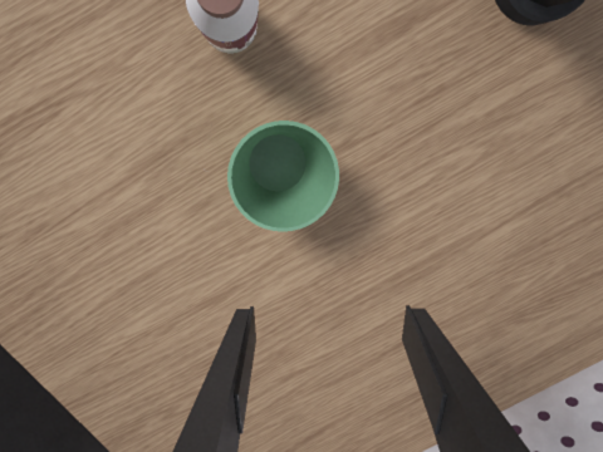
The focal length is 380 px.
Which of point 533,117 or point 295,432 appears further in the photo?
point 295,432

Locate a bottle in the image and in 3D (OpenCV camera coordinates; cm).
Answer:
(225, 21), at (-4.8, -12.9, 24.0)

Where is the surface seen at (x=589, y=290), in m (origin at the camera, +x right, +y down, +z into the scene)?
(0.335, 0.075, 0.453)

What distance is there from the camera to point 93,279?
0.38 m

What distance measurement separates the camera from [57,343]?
1.286ft

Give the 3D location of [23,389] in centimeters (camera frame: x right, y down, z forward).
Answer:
(-42.3, 24.9, 56.8)

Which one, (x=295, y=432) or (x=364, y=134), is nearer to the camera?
(x=364, y=134)

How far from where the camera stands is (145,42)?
0.32m

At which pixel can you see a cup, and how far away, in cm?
[283, 176], 36.3 cm

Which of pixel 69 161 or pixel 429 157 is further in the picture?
pixel 429 157

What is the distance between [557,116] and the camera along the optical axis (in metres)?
0.38

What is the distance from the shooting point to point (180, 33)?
12.57 inches

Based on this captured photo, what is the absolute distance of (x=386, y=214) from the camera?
39.3 centimetres

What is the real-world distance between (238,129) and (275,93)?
0.05 metres

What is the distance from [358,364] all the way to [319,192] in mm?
235

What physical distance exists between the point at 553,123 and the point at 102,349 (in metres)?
0.52

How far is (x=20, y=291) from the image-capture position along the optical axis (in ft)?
1.22

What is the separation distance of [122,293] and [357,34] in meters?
0.34

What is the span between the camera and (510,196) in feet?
1.32
